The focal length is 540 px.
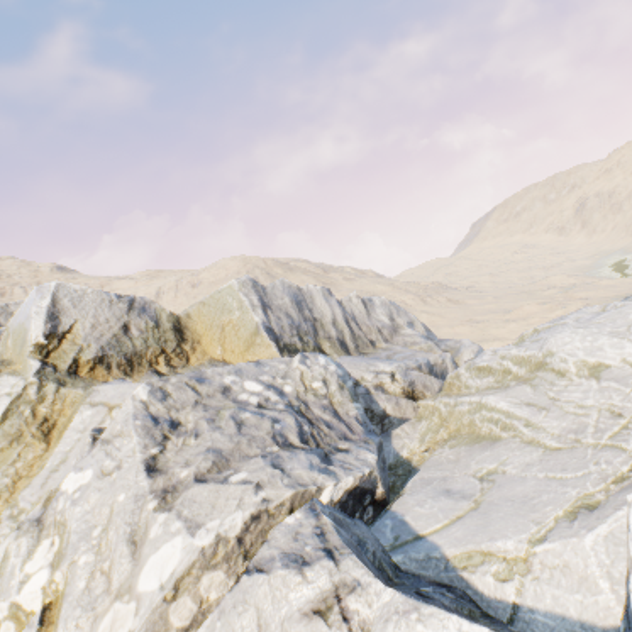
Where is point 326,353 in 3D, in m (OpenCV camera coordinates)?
(0.53, 1.35, 21.68)

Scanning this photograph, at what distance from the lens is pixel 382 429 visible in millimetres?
16873

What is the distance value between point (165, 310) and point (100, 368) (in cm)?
339

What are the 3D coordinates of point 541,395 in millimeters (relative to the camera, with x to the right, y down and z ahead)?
(5031, 1750, 11781)

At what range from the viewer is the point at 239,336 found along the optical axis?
21.2 metres

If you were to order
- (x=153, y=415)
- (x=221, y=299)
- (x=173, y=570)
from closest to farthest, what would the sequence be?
(x=173, y=570) < (x=153, y=415) < (x=221, y=299)

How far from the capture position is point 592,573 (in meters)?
6.89

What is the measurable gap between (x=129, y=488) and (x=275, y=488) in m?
2.48

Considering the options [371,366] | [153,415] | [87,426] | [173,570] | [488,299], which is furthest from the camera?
[488,299]

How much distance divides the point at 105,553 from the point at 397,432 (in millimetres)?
9056

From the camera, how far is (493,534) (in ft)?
27.3

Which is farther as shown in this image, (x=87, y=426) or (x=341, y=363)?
(x=341, y=363)

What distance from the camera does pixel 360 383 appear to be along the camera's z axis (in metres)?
17.5

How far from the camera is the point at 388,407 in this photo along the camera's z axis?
56.4 ft

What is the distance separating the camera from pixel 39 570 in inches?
388

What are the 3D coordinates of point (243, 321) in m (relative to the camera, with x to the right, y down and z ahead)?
(-2.57, 0.07, 21.00)

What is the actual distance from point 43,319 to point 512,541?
53.4 ft

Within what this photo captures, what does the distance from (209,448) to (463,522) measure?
15.4ft

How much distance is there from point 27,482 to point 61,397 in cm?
240

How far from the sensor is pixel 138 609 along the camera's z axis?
8.02m

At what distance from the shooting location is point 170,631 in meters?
8.15

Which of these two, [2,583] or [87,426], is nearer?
[2,583]

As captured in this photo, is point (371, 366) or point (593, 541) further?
point (371, 366)
